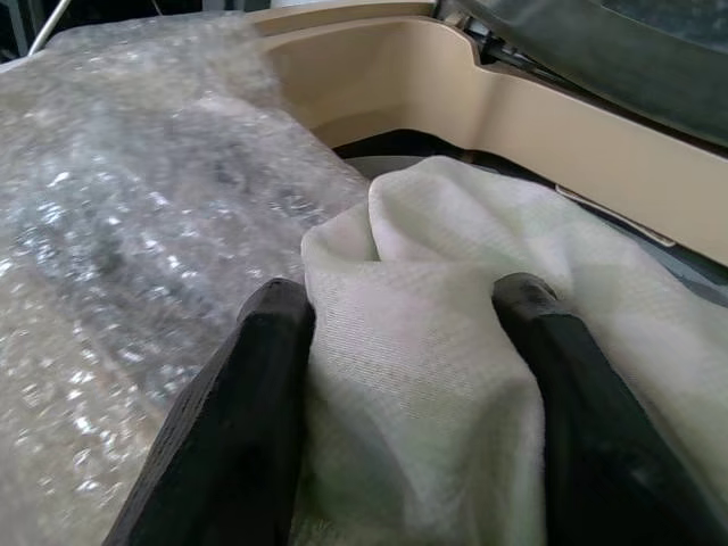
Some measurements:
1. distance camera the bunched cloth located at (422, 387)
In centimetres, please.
5.9 cm
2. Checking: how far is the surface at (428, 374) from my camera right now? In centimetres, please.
6.0 cm
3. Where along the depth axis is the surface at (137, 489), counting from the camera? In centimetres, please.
5.9 cm
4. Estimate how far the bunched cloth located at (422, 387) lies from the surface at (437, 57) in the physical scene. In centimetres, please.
39.4 cm
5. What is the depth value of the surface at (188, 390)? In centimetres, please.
6.6 cm
